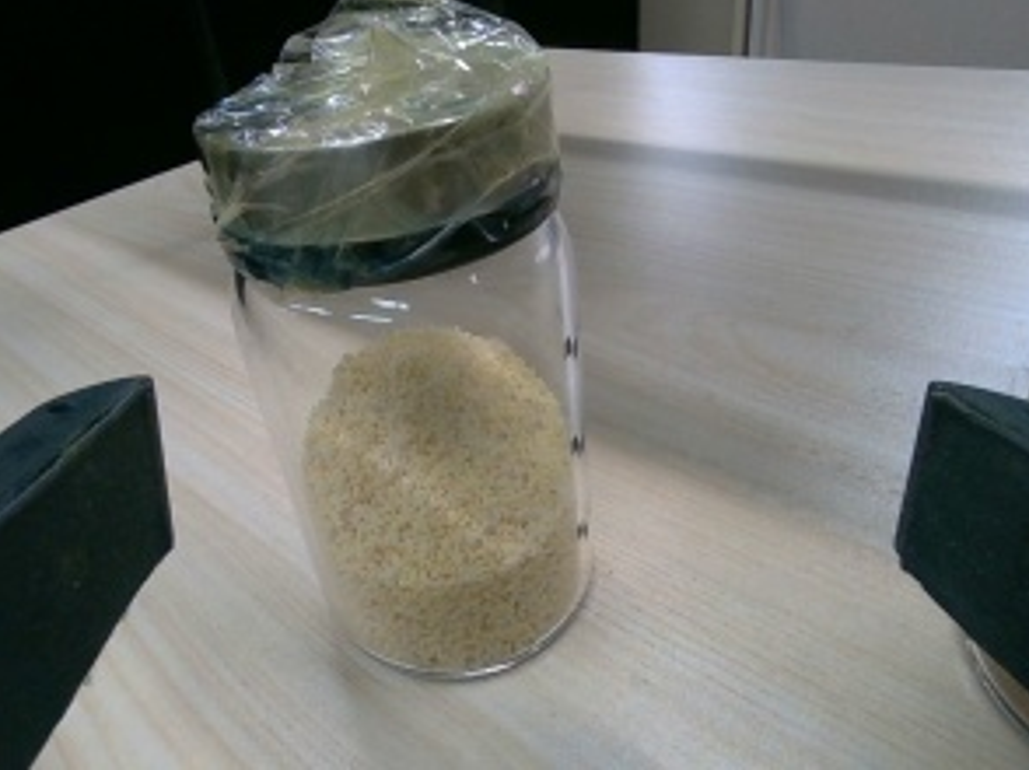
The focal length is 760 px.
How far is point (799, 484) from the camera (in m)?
0.185
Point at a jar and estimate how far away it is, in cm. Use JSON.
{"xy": [383, 159], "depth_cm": 9.7}
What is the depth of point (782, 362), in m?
0.227
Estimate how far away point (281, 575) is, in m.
0.181
